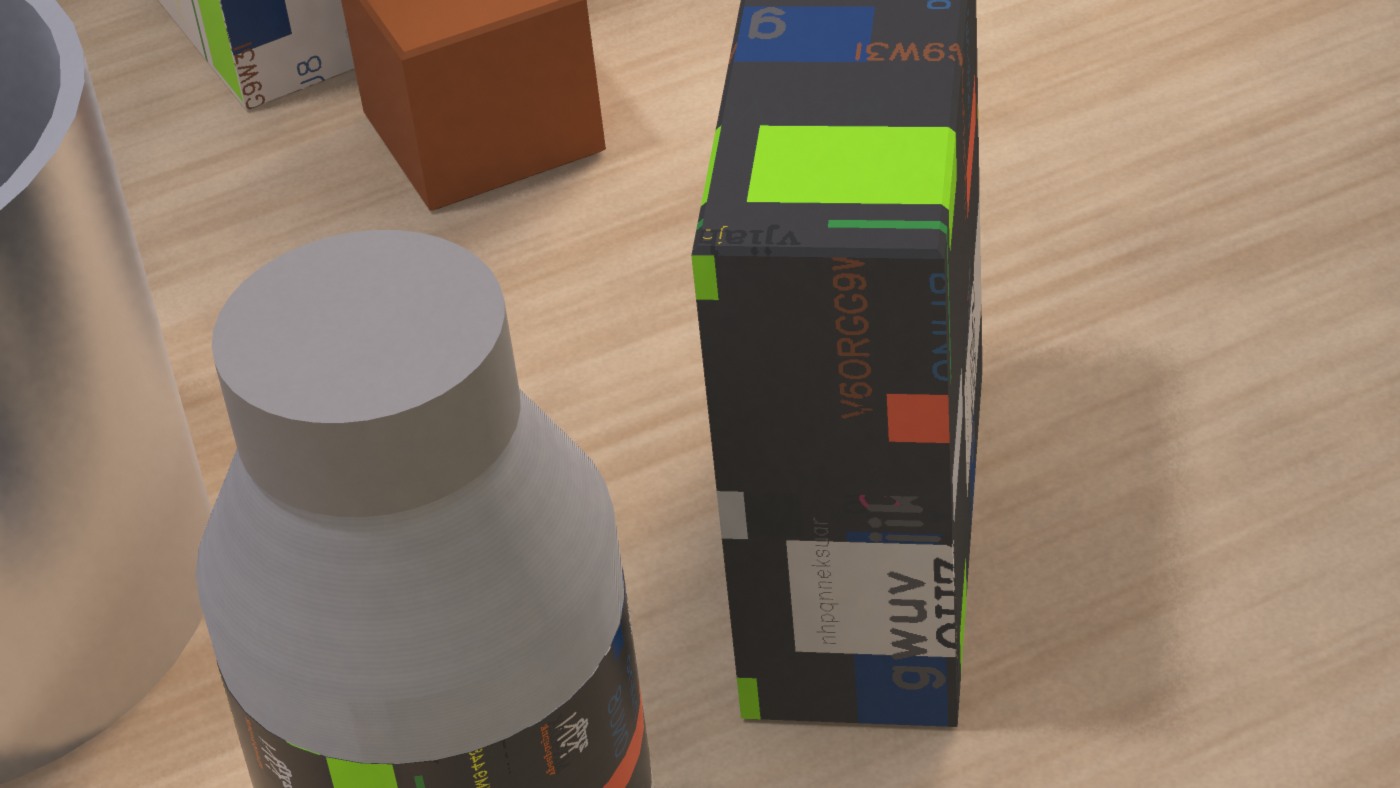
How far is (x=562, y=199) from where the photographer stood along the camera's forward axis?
18.18 inches

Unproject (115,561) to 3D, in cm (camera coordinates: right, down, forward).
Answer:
(-7.8, 2.2, 37.1)

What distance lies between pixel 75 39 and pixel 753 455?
0.10 metres

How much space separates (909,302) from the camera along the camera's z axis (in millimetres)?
320

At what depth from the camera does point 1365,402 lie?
0.41 metres

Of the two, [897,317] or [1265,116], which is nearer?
[897,317]

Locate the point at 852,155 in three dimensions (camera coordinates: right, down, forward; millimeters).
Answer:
(18, -28, 329)

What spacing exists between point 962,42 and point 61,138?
0.11m

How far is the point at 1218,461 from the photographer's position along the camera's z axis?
1.323ft

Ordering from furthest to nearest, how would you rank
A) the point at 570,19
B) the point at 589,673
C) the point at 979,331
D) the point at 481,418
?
the point at 570,19 > the point at 979,331 > the point at 589,673 > the point at 481,418

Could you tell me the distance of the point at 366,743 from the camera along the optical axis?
291 mm

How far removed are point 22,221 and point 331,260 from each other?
0.06m

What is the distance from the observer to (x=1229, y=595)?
1.259ft

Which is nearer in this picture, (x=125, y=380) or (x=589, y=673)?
(x=589, y=673)

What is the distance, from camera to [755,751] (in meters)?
0.37

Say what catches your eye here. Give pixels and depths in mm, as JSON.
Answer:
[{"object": "bottle", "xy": [409, 539], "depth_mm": 281}]

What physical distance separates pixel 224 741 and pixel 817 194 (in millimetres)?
119

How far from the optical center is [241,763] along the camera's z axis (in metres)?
0.38
